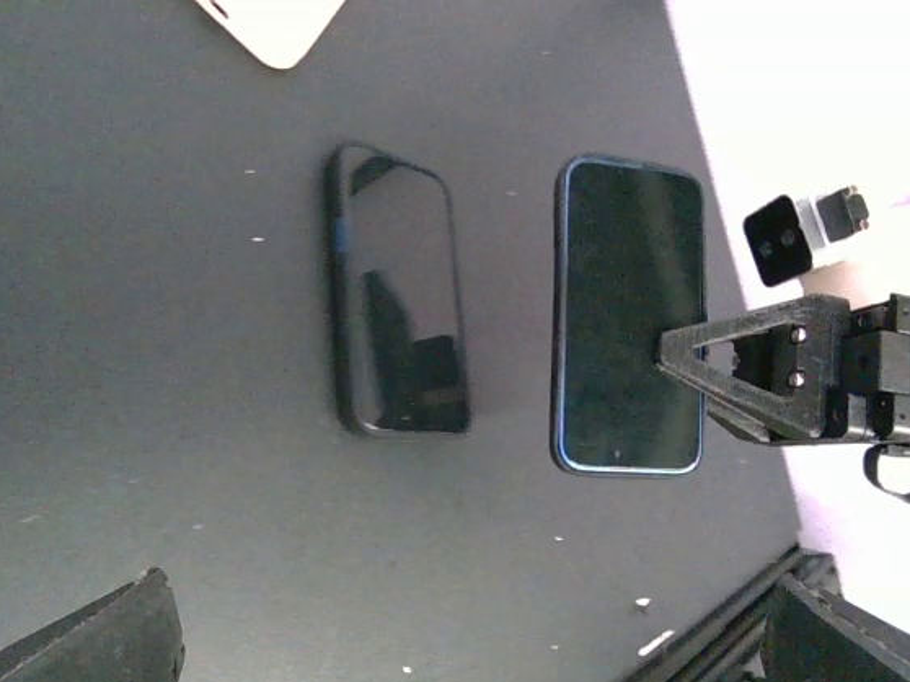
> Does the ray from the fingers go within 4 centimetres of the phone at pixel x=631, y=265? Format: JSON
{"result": false}
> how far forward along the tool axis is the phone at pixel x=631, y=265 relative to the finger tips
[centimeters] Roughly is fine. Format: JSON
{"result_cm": 23}
